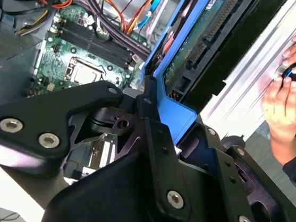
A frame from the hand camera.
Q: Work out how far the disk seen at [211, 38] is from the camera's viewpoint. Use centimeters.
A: 12.0 cm
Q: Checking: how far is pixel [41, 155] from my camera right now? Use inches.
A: 2.5 in
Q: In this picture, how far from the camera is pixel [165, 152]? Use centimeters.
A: 8.3 cm
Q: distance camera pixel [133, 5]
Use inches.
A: 15.0 in
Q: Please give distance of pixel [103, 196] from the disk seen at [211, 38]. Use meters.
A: 0.102 m
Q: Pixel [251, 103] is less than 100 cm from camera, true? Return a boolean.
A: true
